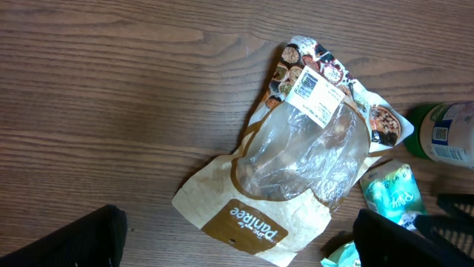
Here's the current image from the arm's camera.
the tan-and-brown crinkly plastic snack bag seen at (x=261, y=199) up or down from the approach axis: down
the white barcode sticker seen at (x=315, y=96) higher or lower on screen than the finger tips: higher
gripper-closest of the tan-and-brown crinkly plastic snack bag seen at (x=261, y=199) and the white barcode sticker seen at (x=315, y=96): the tan-and-brown crinkly plastic snack bag
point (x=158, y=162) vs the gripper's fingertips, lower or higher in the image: higher
